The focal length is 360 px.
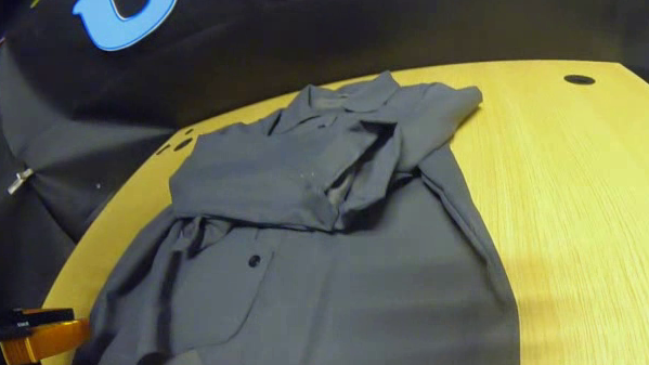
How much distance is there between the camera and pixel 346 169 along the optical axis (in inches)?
12.84

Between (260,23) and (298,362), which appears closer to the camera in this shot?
(298,362)

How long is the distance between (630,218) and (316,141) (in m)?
0.41

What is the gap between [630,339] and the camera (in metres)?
0.13

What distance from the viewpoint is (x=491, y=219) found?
27.6cm

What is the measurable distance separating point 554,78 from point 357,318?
58.6cm

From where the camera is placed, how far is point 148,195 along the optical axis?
65.2cm

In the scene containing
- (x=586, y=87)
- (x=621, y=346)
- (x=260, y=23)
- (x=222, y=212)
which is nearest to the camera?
(x=621, y=346)

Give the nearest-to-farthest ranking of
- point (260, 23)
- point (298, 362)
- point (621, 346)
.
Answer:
1. point (621, 346)
2. point (298, 362)
3. point (260, 23)

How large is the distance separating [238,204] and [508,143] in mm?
322

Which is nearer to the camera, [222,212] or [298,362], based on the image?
[298,362]

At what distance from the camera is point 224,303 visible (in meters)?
0.30

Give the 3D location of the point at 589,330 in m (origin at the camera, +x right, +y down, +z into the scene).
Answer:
(0.166, 0.103, 0.153)

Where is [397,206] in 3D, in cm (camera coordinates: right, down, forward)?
(6.9, 2.5, 32.3)

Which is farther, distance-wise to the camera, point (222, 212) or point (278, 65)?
point (278, 65)

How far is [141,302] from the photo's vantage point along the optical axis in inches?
12.96

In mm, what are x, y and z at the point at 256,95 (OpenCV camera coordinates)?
(-182, -248, 842)

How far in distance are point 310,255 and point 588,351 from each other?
243 millimetres

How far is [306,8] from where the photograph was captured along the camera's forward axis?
640 mm

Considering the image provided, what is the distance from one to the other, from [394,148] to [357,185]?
0.06 m

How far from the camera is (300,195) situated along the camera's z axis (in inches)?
12.98

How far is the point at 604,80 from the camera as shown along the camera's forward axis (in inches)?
18.38

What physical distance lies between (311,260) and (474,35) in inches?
23.81
